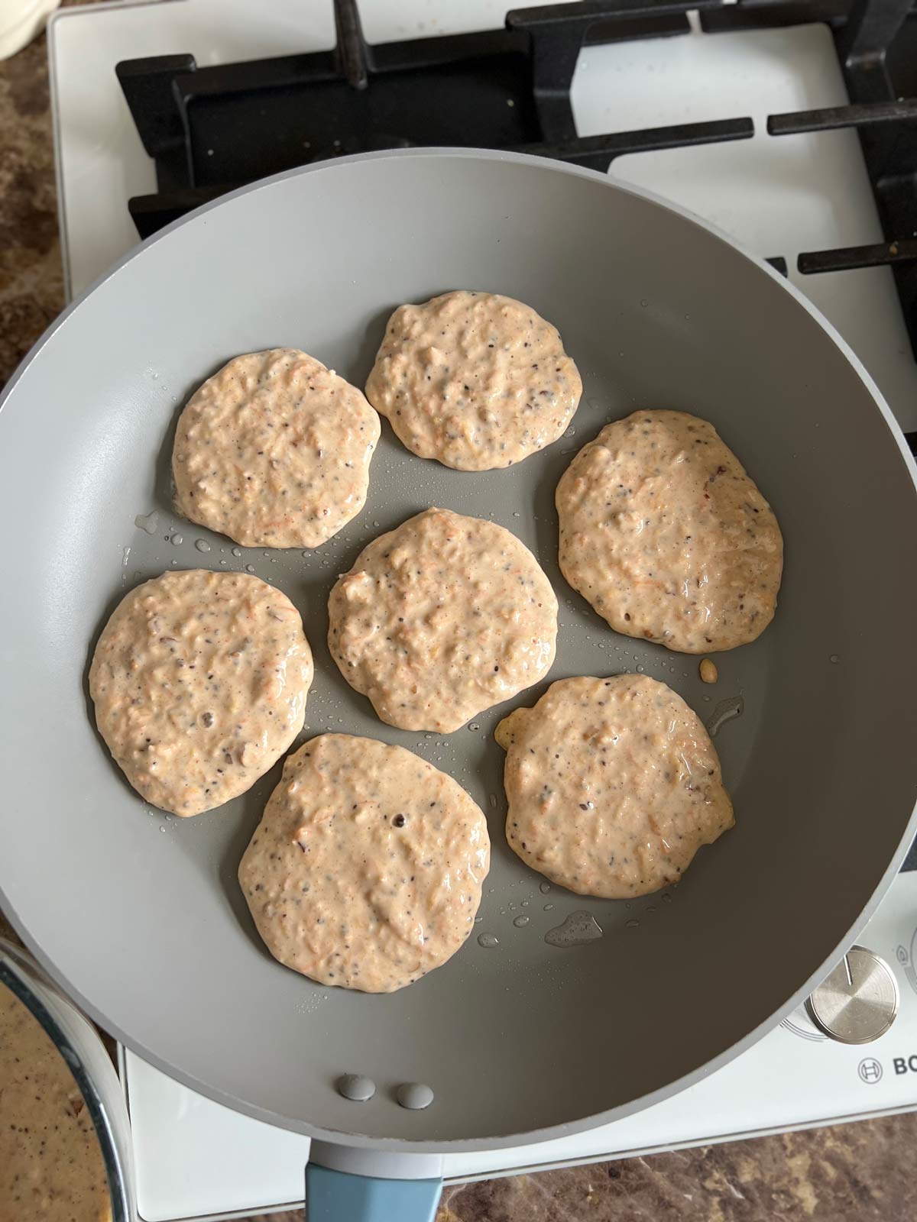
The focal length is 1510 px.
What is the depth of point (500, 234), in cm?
58.8
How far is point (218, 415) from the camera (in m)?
0.595
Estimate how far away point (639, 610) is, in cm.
59.4
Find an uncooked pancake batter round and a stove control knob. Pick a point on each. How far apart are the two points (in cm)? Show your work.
Uncooked pancake batter round: at (366, 864), depth ≈ 57.5 cm
Stove control knob: at (855, 999), depth ≈ 54.7 cm
Offset across the image ≈ 18.4 cm
Depth offset = 57.5 - 54.7 = 2.8 cm
Total distance = √(offset across the image² + depth offset²) = √(18.4² + 2.8²) = 18.6 cm
